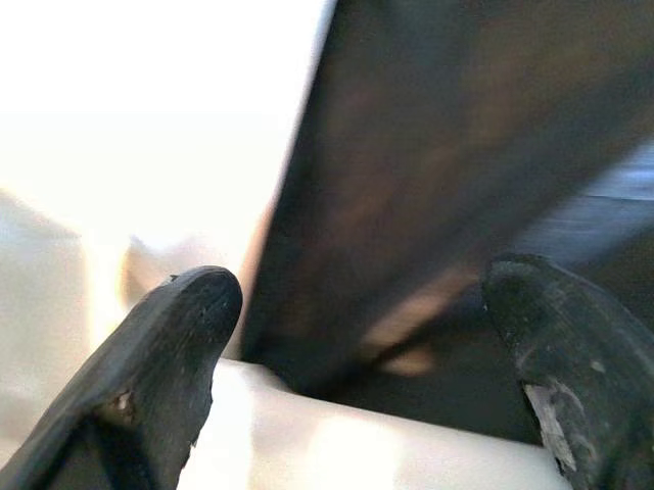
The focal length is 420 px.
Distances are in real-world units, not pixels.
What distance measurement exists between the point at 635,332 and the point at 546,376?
0.019 meters

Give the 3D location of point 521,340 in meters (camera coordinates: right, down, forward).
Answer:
(0.039, 0.020, 0.083)

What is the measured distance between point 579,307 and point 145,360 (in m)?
0.070

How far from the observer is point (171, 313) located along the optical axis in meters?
0.071

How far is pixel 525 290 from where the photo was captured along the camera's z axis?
0.268ft

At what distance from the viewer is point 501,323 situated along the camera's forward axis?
0.302ft

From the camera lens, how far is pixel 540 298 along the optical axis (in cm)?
7.7

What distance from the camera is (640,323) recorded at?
64 millimetres

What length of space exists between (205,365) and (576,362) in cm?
6.5

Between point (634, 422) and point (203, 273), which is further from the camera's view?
point (203, 273)

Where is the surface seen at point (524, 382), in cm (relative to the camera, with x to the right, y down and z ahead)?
(4.0, 2.9, 8.3)

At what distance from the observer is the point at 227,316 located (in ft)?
0.294

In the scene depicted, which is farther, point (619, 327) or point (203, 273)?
point (203, 273)

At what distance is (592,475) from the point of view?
65mm

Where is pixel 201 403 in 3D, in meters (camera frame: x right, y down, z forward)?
(-0.024, 0.032, 0.079)

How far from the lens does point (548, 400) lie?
0.075 metres

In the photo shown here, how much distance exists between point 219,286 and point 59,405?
0.036 metres

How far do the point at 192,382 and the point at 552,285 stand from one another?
0.067 meters

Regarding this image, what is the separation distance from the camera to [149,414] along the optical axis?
60mm

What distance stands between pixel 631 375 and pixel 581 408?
0.039 ft
